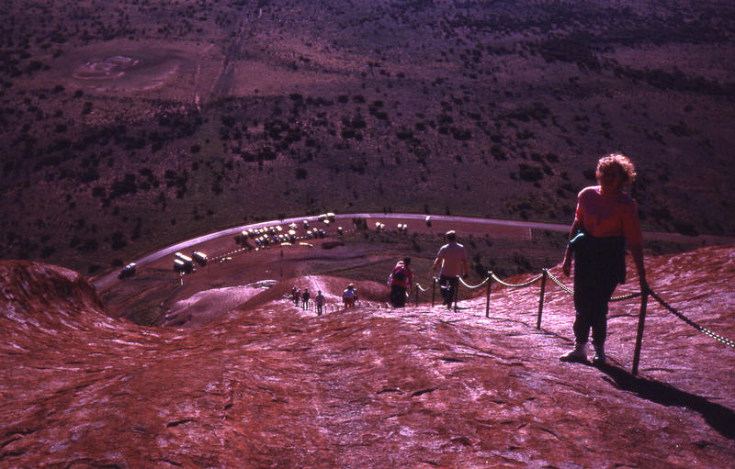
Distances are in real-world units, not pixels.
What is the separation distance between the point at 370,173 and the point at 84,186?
29491 mm

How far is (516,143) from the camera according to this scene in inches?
2438

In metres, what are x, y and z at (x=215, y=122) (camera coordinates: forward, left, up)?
(62.28, 19.32, 14.24)

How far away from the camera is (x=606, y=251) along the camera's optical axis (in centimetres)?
528

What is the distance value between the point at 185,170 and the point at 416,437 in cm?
5311

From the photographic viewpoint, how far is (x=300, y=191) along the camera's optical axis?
52.3 meters

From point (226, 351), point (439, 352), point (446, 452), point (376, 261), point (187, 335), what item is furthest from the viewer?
point (376, 261)

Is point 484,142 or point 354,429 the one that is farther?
point 484,142

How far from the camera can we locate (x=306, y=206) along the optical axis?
166ft

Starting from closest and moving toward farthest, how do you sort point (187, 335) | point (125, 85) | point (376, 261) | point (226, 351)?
point (226, 351) → point (187, 335) → point (376, 261) → point (125, 85)

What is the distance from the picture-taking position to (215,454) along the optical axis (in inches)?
161

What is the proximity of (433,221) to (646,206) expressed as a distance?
23057 millimetres

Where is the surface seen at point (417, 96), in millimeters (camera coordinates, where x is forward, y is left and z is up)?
(70812, -7232, 19906)

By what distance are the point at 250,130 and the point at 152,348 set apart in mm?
55774

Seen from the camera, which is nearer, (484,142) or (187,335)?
(187,335)

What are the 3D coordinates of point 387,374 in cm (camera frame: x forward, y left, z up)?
(572, -23, -163)

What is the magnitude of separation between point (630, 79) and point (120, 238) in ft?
252

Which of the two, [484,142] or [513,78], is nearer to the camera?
[484,142]

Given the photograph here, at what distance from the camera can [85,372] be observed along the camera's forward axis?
21.5 ft

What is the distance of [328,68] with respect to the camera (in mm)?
77625

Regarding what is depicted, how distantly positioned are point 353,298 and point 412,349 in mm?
8768

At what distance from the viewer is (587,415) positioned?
466 cm

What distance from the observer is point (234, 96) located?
6812 cm
